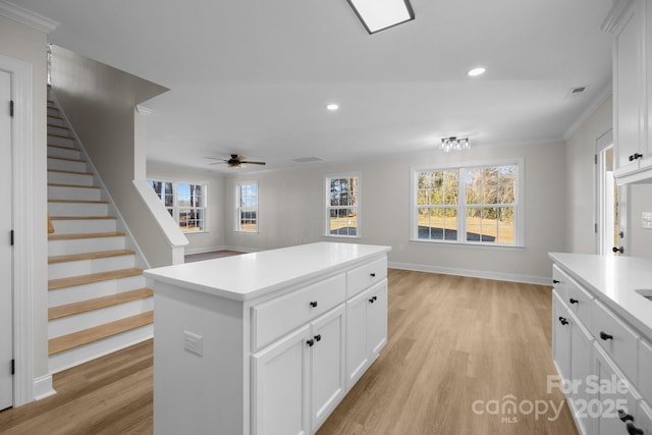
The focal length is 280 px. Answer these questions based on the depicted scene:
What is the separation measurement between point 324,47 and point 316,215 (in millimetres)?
5410

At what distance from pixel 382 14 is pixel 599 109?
304 cm

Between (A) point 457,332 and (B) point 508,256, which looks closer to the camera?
(A) point 457,332

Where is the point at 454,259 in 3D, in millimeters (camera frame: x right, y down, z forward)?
(2530, 820, 5539)

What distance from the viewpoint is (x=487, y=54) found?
2221 millimetres

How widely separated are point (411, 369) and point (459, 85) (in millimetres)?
2627

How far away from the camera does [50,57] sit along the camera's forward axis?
474cm

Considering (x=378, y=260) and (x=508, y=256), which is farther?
(x=508, y=256)

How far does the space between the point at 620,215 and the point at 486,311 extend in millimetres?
1666

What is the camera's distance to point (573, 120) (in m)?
3.83

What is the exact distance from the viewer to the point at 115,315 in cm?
264

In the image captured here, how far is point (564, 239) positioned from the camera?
462 centimetres

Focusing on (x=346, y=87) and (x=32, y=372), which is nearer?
(x=32, y=372)

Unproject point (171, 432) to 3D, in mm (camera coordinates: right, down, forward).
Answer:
(-690, 961, 1262)

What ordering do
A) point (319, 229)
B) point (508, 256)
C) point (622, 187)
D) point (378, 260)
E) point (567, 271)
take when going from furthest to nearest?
point (319, 229) > point (508, 256) > point (622, 187) > point (378, 260) > point (567, 271)

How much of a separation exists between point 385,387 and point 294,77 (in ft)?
8.84

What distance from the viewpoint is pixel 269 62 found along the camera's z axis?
2396 mm

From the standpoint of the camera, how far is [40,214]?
184 cm

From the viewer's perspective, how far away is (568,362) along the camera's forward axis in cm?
164

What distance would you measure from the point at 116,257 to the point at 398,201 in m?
5.01

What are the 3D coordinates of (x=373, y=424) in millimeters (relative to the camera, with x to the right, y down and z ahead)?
(275, 1200, 1637)

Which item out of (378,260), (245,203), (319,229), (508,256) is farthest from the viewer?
(245,203)

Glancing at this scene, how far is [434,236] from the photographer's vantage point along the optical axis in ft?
19.1
